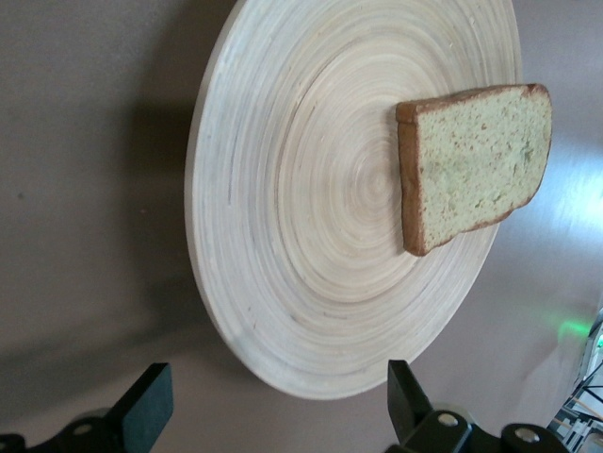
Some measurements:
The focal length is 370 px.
The TCP reaches the plate at pixel x=311, y=237 after a tool-frame translation of 0.01 metres right, 0.05 metres up and 0.07 metres forward.
